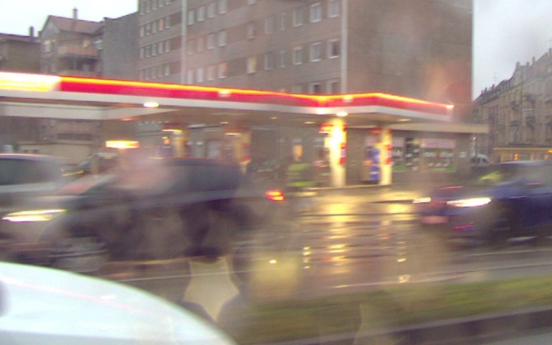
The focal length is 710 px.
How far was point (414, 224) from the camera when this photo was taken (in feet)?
43.6

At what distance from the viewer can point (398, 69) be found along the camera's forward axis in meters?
50.7

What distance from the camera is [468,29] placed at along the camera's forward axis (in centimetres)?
5450

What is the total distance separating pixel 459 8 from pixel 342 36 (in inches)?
470

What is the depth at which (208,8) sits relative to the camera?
64732 millimetres

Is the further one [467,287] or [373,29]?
[373,29]

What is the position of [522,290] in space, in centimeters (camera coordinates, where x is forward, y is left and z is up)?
(683, -237, -109)

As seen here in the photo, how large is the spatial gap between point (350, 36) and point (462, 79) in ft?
36.9

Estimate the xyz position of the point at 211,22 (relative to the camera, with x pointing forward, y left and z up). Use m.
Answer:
(63.42, 5.79, 13.03)

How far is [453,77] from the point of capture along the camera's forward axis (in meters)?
53.8

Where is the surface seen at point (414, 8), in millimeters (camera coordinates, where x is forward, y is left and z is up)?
(51469, -10150, 11623)

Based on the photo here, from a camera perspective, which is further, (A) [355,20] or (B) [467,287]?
(A) [355,20]

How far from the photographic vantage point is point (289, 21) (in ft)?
18.3

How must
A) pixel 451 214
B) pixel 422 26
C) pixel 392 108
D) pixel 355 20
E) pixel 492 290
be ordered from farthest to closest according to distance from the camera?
pixel 422 26, pixel 355 20, pixel 392 108, pixel 451 214, pixel 492 290

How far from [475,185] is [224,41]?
166ft

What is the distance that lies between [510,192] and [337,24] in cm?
3683

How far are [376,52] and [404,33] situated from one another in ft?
10.0

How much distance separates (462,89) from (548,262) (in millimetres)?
48688

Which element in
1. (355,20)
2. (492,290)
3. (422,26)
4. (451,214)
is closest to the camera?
(492,290)

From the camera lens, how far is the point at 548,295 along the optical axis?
22.5ft

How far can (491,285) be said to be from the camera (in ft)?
23.4

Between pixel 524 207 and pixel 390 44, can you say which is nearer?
pixel 524 207

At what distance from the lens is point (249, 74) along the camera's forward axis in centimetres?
5799
